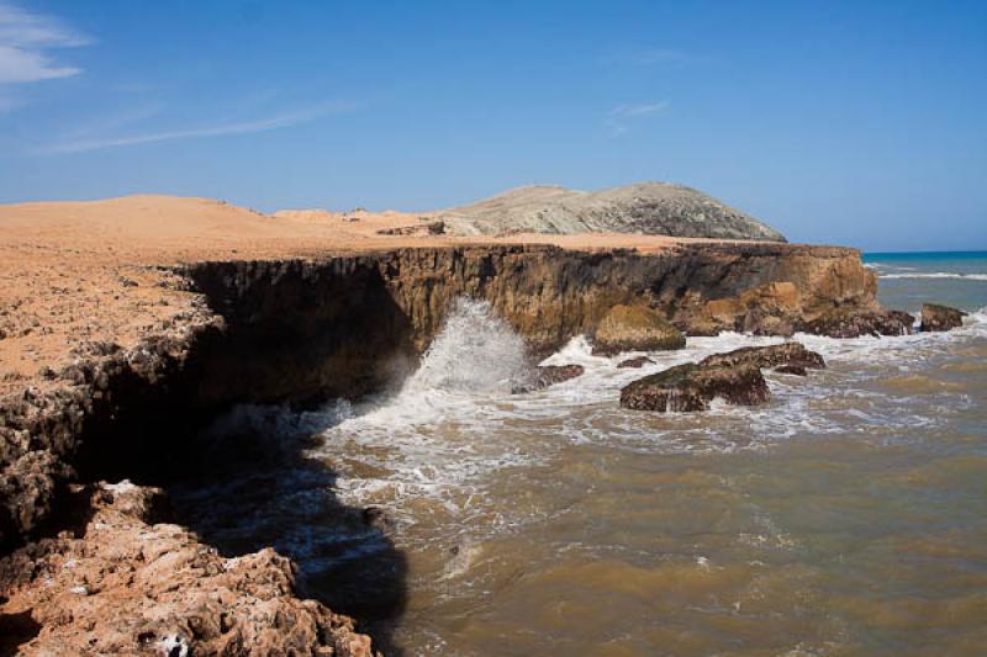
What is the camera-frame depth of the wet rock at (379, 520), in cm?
750.0
